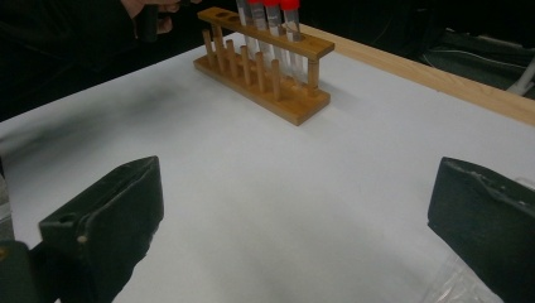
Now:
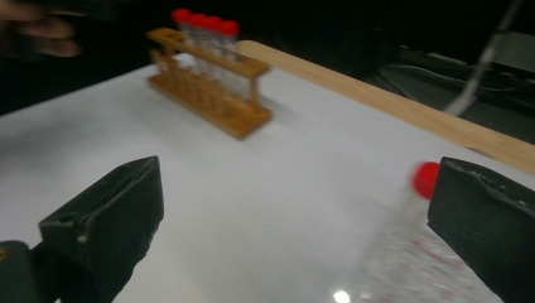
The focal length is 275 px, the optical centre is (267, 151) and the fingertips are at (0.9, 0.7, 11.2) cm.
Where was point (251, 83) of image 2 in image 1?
[310, 64]
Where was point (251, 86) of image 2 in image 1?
[310, 67]
